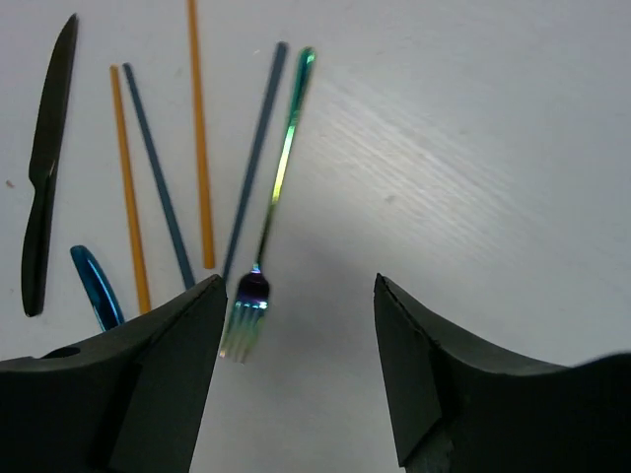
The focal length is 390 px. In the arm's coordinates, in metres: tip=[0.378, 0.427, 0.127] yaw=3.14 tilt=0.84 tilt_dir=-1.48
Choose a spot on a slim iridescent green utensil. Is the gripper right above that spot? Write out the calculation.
Slim iridescent green utensil: pixel (240, 337)
Where the gripper would land: (324, 258)
Error right in the picture ≈ -0.060 m
Error up in the picture ≈ -0.058 m
Picture right, in the arm's axes = (cos(yaw), sin(yaw)) = (cos(3.14), sin(3.14)) = (-1.000, 0.002)
Picture up, in the arm's axes = (-sin(yaw), cos(yaw)) = (-0.002, -1.000)
Move = error right * picture right + error up * picture up = -0.060 * (-1.000, 0.002) + (-0.058) * (-0.002, -1.000) = (0.060, 0.058) m
New position = tip + move = (0.378, 0.427) + (0.060, 0.058) = (0.438, 0.485) m
Distance to move = sqrt(0.060^2 + 0.058^2) = 0.083 m
Lined up (within 0.02 m)? 0.083 >= 0.02, so no
